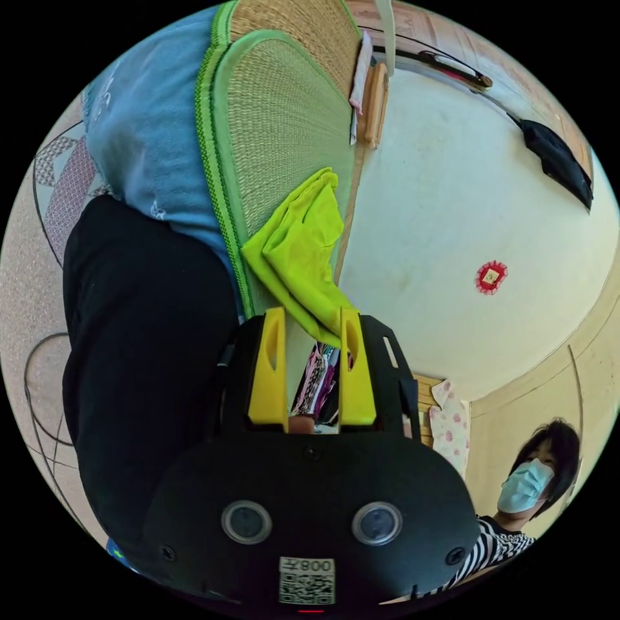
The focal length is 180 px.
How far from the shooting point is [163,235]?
0.460 feet

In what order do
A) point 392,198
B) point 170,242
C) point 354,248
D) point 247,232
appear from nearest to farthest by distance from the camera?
point 170,242
point 247,232
point 392,198
point 354,248

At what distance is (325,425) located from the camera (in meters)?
1.680

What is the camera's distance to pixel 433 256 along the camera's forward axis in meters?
1.201

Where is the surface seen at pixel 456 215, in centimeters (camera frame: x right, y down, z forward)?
(99.7, -70.1, 91.1)

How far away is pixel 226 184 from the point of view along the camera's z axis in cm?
13.6

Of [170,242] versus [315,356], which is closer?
[170,242]

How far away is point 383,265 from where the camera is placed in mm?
1417

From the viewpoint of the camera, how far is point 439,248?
1135mm

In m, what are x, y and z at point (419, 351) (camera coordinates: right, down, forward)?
(1.320, 0.432, 2.020)

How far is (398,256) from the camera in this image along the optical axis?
131.6cm

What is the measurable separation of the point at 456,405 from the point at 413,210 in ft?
8.686

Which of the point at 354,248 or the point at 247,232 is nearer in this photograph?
the point at 247,232

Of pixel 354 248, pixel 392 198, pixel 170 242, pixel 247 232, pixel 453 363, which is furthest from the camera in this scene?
pixel 453 363

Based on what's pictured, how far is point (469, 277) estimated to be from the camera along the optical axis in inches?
46.00

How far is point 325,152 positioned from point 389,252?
1.110 metres

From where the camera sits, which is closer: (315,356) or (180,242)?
(180,242)

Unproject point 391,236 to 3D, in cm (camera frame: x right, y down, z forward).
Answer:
(58.5, -60.5, 122.3)

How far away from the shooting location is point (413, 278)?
4.600ft

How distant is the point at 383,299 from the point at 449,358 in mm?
1310

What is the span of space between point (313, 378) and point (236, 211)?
136.2 cm

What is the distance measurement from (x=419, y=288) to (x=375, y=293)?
0.410m

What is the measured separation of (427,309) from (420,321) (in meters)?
0.173
